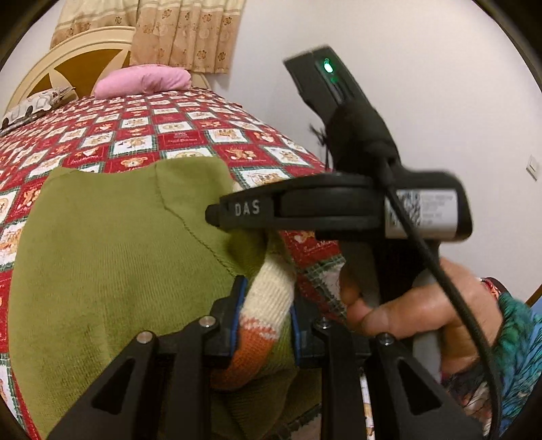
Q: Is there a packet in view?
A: no
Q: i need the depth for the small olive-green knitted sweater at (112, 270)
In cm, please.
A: 10.2
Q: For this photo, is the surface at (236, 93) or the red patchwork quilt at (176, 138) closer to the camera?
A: red patchwork quilt at (176, 138)
